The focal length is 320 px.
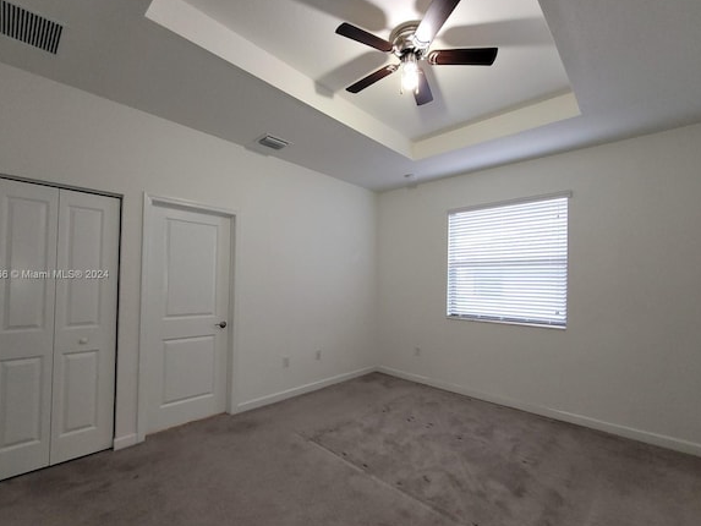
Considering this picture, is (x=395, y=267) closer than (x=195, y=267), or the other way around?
(x=195, y=267)

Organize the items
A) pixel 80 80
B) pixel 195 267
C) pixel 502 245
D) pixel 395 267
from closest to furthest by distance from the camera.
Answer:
pixel 80 80 < pixel 195 267 < pixel 502 245 < pixel 395 267

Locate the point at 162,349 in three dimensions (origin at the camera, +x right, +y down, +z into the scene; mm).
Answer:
(-1755, 807, 2912)

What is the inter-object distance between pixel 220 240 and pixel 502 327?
132 inches

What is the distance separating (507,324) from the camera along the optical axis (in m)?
3.77

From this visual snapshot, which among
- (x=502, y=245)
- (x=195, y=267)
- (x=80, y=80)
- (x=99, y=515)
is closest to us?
(x=99, y=515)

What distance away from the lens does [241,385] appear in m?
3.35

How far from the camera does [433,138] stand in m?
3.65

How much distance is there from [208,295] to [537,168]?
3.83 m

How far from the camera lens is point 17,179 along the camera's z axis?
7.30 feet

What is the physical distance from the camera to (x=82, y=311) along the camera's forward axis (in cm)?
245

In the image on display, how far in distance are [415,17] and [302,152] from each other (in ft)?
5.94

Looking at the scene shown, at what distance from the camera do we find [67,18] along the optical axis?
72.5 inches

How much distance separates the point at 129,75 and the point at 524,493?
13.1 feet

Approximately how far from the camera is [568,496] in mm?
2105

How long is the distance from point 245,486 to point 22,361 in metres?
1.80

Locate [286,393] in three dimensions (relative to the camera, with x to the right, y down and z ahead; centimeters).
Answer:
(-76, 156, 375)

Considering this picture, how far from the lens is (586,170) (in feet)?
11.0

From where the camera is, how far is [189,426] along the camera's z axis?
2.97m

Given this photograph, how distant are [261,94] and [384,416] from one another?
3.18 meters

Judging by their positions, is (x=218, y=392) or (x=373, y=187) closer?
(x=218, y=392)

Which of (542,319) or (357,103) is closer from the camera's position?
(357,103)

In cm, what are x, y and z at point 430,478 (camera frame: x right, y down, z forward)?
(57, 155, 225)
